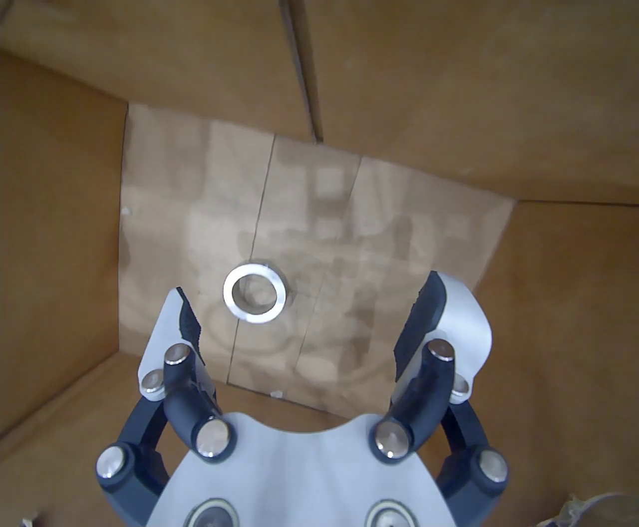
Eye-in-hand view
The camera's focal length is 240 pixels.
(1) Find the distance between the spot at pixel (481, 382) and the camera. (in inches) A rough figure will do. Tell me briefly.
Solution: From where the picture was taken, the spot at pixel (481, 382) is about 6 inches away.
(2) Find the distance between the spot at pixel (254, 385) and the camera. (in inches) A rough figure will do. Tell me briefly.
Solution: From where the picture was taken, the spot at pixel (254, 385) is about 9 inches away.
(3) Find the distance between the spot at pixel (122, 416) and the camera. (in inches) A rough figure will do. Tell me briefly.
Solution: From where the picture was taken, the spot at pixel (122, 416) is about 6 inches away.
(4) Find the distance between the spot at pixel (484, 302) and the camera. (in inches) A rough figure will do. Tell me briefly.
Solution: From where the picture was taken, the spot at pixel (484, 302) is about 7 inches away.
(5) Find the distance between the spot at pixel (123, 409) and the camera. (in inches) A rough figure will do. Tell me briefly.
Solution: From where the picture was taken, the spot at pixel (123, 409) is about 6 inches away.
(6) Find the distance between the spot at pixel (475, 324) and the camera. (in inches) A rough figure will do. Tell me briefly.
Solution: From where the picture was taken, the spot at pixel (475, 324) is about 3 inches away.
